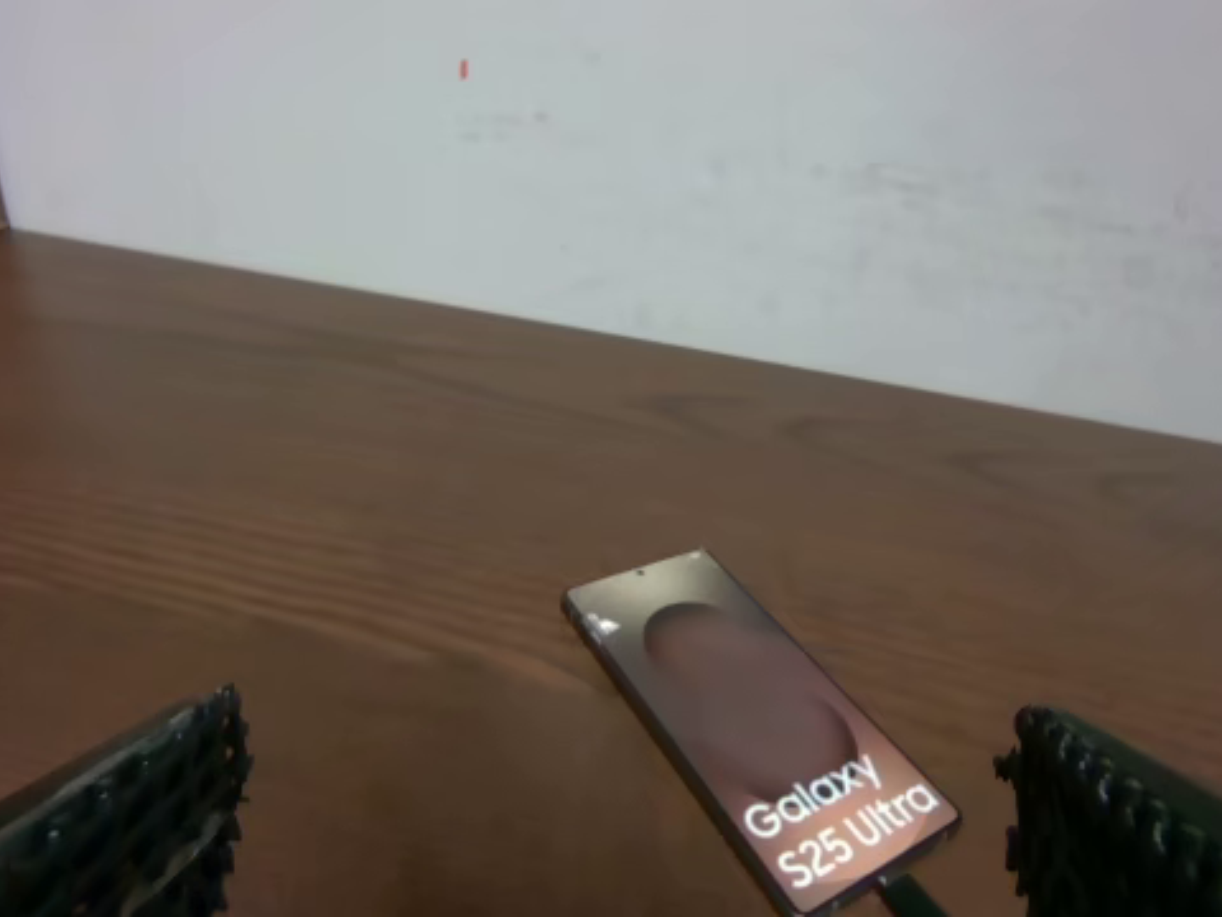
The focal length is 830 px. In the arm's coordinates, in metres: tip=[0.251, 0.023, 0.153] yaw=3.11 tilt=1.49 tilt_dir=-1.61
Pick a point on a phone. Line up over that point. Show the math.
Phone: at (826, 806)
Where the gripper would land: below the image
Error right in the image ≈ 0.086 m
Error up in the image ≈ 0.119 m
Image right, in the arm's axes = (cos(yaw), sin(yaw)) = (cos(3.11), sin(3.11)) = (-1.000, 0.032)
Image up, in the arm's axes = (-sin(yaw), cos(yaw)) = (-0.032, -1.000)
Move = error right · image right + error up · image up = 0.086 · (-1.000, 0.032) + 0.119 · (-0.032, -1.000) = (-0.090, -0.116) m
New position = tip + move = (0.251, 0.023) + (-0.090, -0.116) = (0.161, -0.093) m
Distance to move = √((-0.090)² + (-0.116)²) = 0.147 m
Already lined up (within 0.02 m)? 0.147 ≥ 0.02, so no
